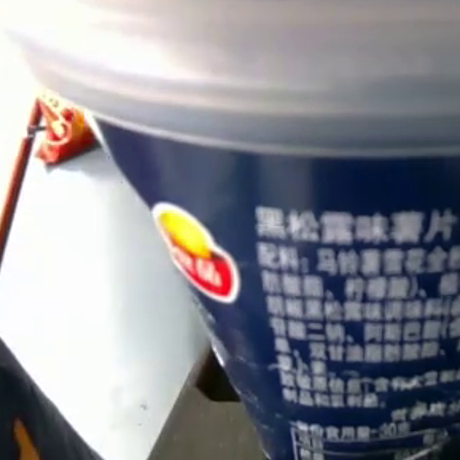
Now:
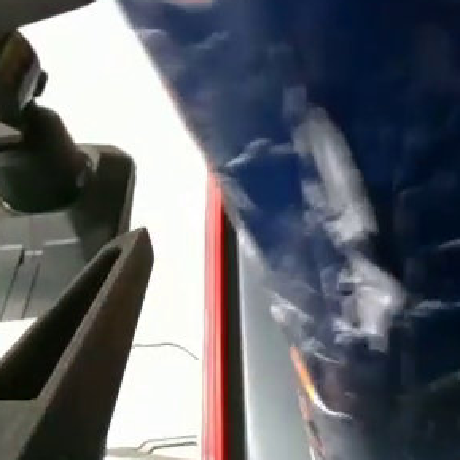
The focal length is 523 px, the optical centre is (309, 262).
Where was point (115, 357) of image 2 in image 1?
on the gripper
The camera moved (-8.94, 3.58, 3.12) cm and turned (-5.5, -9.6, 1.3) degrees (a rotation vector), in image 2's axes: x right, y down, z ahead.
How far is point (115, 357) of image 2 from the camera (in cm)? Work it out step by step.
Match in image 1: it moves with the camera, so can't triangulate
Depth ≈ 10.2 cm
